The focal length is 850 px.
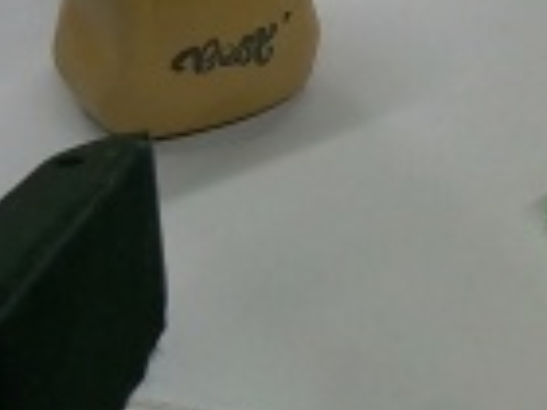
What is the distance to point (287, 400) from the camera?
0.214 meters

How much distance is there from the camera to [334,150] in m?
0.275

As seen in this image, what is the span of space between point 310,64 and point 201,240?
0.076m

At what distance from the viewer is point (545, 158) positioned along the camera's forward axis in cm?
27.4

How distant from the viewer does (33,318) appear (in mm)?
71

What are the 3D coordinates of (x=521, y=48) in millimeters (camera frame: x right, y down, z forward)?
(96, -60, 316)

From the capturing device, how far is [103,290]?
8.3cm

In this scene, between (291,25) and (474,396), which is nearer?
(474,396)

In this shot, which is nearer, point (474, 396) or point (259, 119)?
point (474, 396)

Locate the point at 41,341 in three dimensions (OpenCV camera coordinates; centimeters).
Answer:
(-1.8, 1.1, 7.3)

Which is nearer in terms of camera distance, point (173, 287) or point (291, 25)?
point (173, 287)

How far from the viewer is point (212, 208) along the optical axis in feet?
0.840

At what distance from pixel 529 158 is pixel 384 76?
0.062m

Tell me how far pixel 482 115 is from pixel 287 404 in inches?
5.10

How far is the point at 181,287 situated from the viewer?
0.237 meters

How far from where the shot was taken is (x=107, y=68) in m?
0.257

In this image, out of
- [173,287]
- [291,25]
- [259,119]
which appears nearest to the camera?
[173,287]

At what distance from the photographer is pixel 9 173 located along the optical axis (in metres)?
0.264

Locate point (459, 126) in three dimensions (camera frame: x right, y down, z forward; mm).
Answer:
(64, -27, 284)

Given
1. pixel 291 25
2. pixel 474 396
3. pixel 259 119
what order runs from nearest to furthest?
pixel 474 396
pixel 291 25
pixel 259 119

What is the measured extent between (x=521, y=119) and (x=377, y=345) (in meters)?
0.109

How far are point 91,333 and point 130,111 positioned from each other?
0.617ft

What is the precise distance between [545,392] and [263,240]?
0.088 metres
